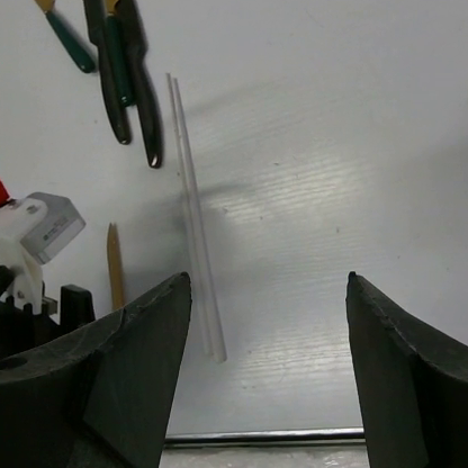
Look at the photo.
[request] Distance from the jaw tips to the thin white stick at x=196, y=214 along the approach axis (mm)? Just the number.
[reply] 157
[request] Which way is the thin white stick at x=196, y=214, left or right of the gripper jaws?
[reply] left
